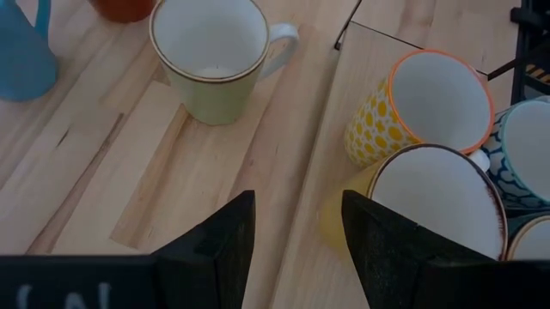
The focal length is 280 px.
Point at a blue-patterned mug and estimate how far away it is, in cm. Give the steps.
Position in the image: (516, 146)
Edge pixels: (516, 105), (516, 209)
Apparent size = 209 - 105 = 104 px
True size ≈ 8.1 cm
Depth = focal length * true size / apparent size = 280 * 8.1 / 104 = 21.8 cm
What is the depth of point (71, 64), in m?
0.314
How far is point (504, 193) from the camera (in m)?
0.212
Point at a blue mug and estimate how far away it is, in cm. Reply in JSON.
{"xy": [27, 58], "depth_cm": 26.0}
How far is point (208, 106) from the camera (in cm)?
26.2
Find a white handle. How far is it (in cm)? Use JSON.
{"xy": [478, 157], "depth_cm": 19.7}
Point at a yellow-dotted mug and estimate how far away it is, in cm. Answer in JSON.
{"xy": [428, 104], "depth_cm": 21.3}
